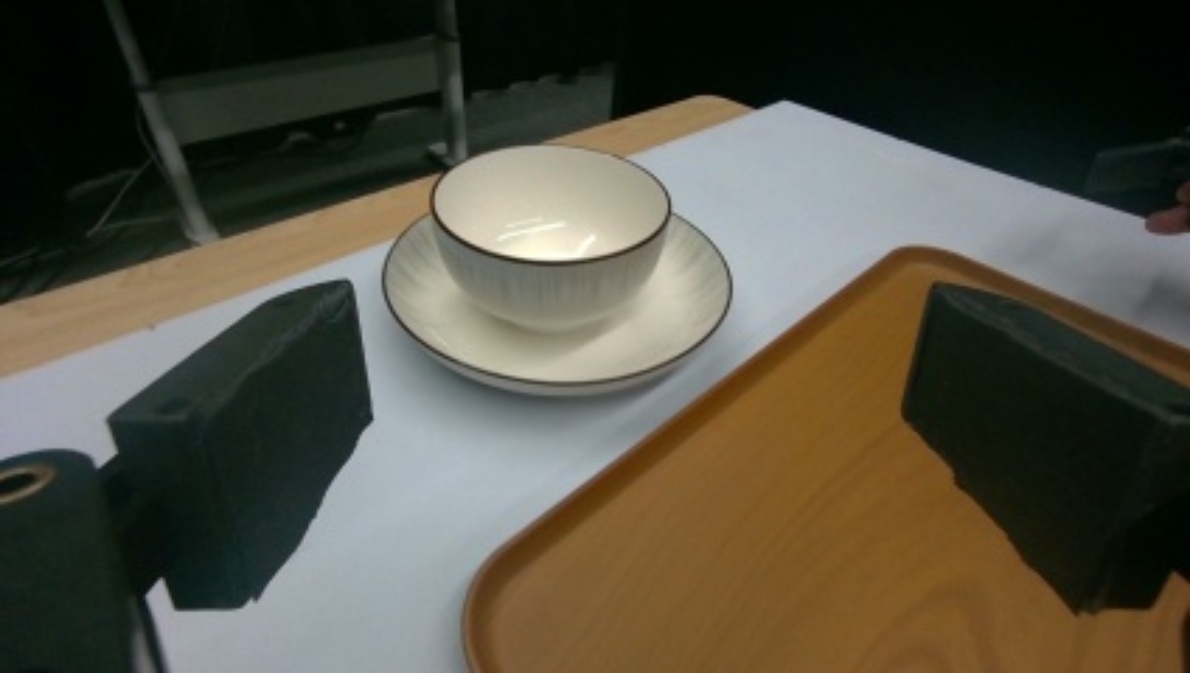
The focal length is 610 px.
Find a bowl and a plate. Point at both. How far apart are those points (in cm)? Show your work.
Bowl: at (551, 211), depth ≈ 35.5 cm
Plate: at (602, 357), depth ≈ 30.6 cm
Gap across the image ≈ 8.8 cm
Depth gap = 35.5 - 30.6 = 4.9 cm
Total distance = √(gap across the image² + depth gap²) = √(8.8² + 4.9²) = 10.1 cm
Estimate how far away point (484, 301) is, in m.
0.277
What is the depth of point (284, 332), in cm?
6.9
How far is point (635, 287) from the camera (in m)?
0.285
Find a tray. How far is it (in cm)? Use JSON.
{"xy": [776, 545], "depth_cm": 23.3}
